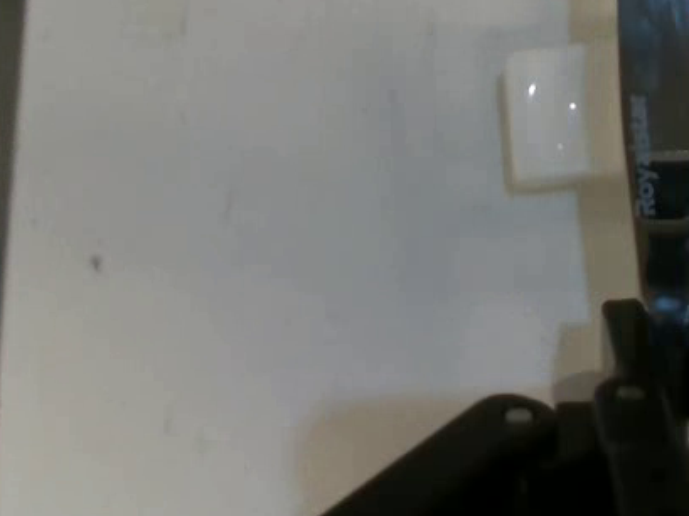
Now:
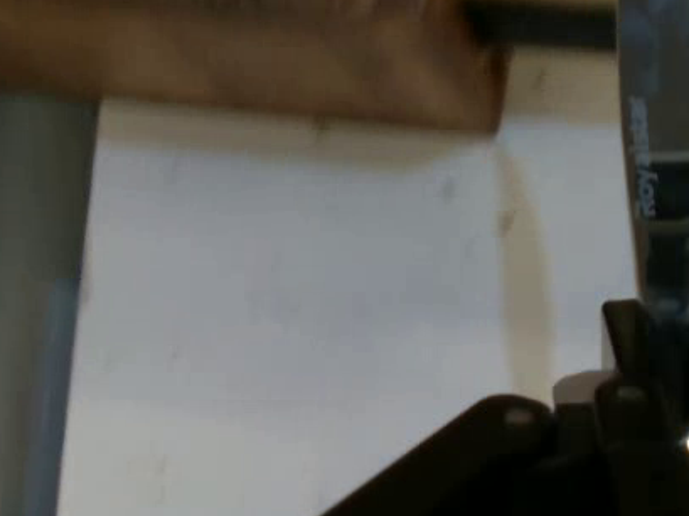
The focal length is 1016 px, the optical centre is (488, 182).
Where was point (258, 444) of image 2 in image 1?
out of view
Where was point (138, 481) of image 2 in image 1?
[153, 14]
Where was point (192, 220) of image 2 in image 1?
out of view
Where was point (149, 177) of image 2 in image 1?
out of view
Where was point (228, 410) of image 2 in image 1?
out of view
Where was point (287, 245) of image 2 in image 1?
out of view
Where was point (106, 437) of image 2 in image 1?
out of view
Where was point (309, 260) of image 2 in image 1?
out of view
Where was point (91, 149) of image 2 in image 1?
out of view
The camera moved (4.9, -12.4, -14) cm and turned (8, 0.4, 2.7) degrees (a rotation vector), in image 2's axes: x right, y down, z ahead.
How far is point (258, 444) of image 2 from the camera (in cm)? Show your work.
Same point in image 1: out of view, so can't triangulate
Estimated depth ≈ 41.2 cm
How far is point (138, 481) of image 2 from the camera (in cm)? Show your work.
Same point in image 1: (153, 14)
Lens distortion: small
Corrected for the turn = (153, 14) rotated by (-8, -0.4, -2.7) degrees = (145, 173)
Disparity in y = 173 - 481 = -308 px
Pixels from centre = 173 - 182 = -9 px
Depth = (focal length · move down - pixels from centre · move ahead) / disparity = (1016 · (-12.4) - (-9) · (-14)) / (-308) = (-12598.4 - 126) / (-308) = -12724.4 / (-308) = 41.3 cm
